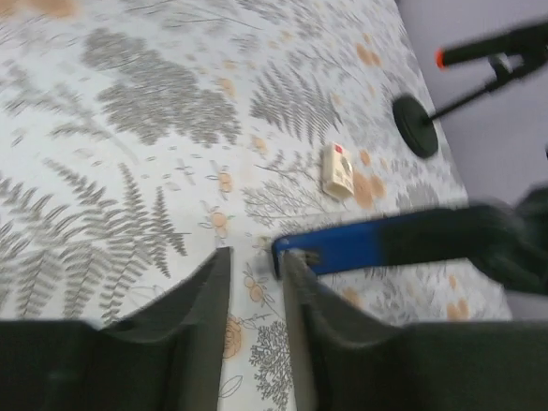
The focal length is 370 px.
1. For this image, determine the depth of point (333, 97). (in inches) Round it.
about 18 in
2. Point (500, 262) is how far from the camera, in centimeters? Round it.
about 29 cm
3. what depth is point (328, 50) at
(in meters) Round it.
about 0.50 m
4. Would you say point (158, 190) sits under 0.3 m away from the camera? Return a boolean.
true
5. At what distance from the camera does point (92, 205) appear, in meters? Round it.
about 0.21 m
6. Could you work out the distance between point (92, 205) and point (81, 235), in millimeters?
about 19 mm
